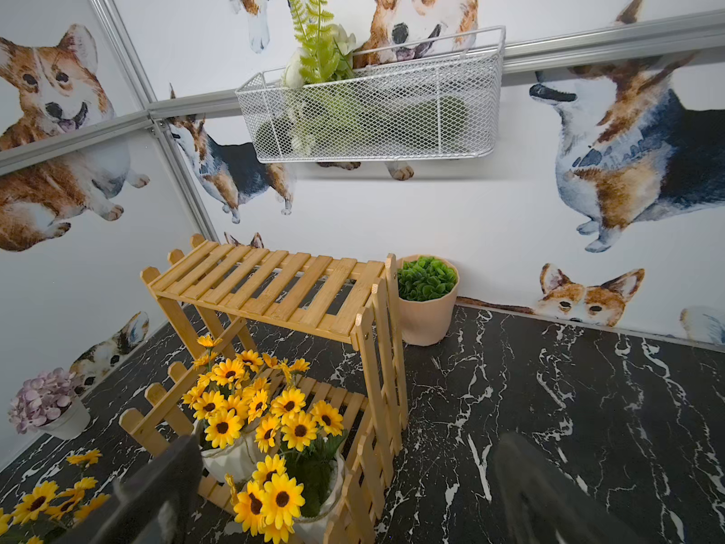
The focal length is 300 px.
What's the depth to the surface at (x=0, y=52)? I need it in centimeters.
50.5

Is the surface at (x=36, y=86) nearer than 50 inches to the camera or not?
Yep

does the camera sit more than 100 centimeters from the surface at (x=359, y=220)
Nope

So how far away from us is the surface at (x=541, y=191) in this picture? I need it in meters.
0.518

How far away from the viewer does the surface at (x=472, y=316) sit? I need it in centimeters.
63.1

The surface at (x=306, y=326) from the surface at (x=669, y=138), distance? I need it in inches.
20.8

